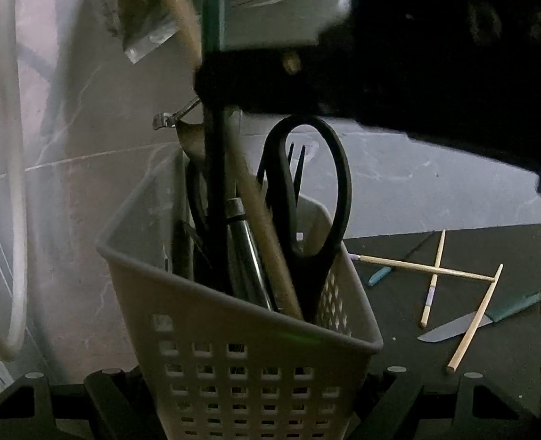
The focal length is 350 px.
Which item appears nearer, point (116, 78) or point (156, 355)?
point (156, 355)

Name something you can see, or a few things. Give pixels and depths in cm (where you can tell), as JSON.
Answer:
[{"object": "grey perforated utensil basket", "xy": [250, 369], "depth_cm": 9.1}, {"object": "grey wall", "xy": [86, 133], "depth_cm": 35.0}, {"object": "black fork", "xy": [298, 172]}, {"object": "teal-handled knife", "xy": [458, 327], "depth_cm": 29.7}, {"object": "dark counter", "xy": [500, 251], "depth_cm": 43.4}]

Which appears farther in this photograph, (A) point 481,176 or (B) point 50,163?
(A) point 481,176

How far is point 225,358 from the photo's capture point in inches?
3.56

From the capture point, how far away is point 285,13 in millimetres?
340

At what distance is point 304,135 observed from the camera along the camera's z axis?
40.3 cm

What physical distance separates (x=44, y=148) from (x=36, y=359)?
333mm

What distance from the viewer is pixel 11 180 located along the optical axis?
30.4 cm

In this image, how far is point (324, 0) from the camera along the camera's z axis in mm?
340

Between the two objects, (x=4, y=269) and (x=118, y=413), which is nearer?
(x=118, y=413)

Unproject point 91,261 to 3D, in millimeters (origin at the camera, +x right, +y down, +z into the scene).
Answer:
(-232, 48, 411)

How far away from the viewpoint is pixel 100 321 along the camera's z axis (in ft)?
1.473

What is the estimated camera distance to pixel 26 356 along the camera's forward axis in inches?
16.09

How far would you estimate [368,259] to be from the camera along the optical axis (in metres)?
0.405

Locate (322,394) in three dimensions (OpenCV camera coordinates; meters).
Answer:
(0.016, 0.051, 0.094)

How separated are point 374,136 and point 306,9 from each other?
6.82 inches

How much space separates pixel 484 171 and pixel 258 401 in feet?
1.698

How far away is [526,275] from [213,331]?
18.27 inches
